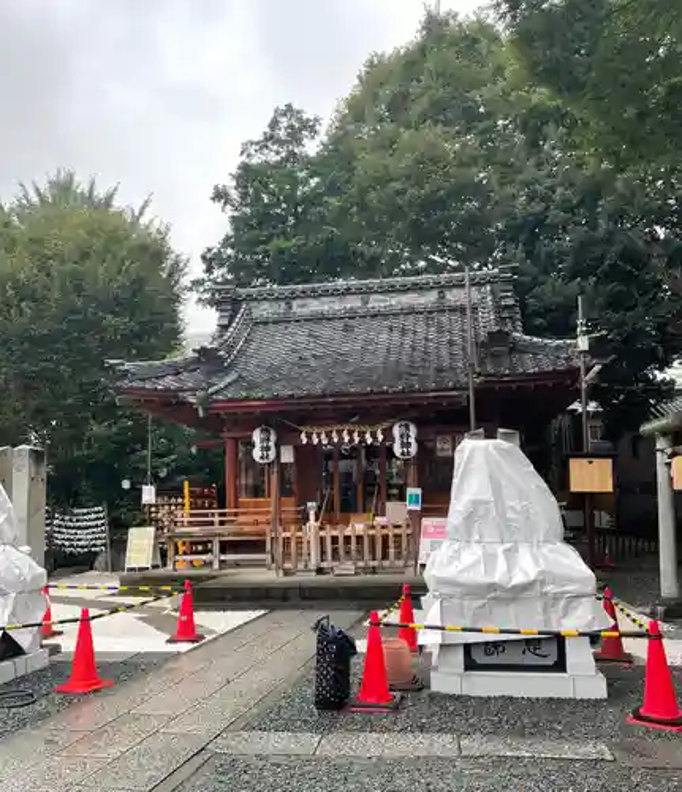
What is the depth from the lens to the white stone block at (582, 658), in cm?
665.6
